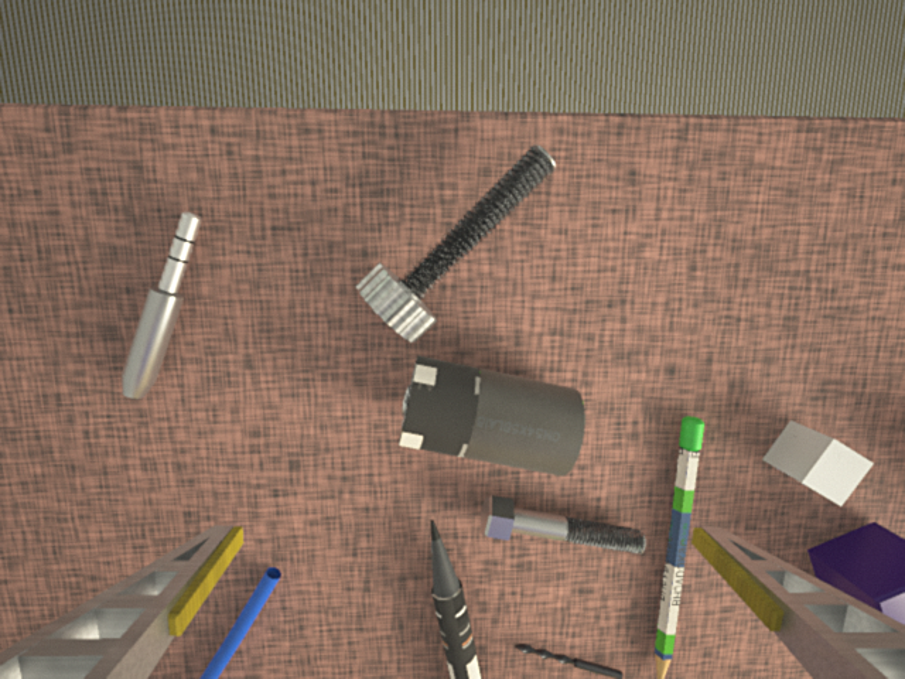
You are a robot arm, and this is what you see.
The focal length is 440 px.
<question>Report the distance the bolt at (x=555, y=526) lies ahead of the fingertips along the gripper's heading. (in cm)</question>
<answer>6.4 centimeters.</answer>
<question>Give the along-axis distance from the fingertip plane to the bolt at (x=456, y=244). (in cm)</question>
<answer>5.9 centimeters.</answer>
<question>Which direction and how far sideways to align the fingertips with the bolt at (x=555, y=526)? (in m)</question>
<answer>Right: 0.039 meters.</answer>
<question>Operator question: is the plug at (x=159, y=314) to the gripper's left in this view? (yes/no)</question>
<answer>Yes.</answer>
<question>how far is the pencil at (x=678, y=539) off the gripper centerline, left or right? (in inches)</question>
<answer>Right: 3.7 inches.</answer>
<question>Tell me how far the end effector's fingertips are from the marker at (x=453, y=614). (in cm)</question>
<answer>10.0 centimeters.</answer>
